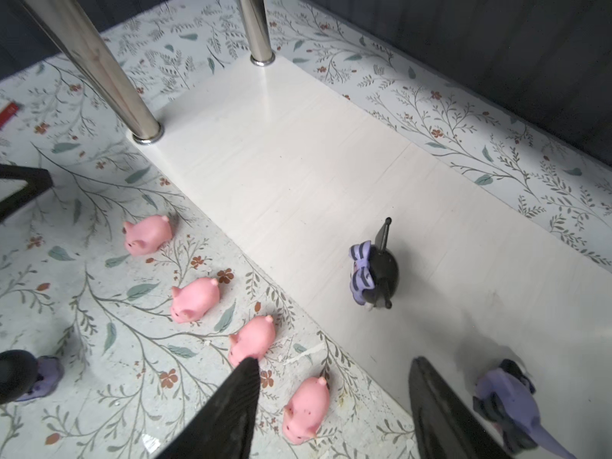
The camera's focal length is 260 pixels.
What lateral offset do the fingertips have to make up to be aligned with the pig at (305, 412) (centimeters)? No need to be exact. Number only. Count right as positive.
-2

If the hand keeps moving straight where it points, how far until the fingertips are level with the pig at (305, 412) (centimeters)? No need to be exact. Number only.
6

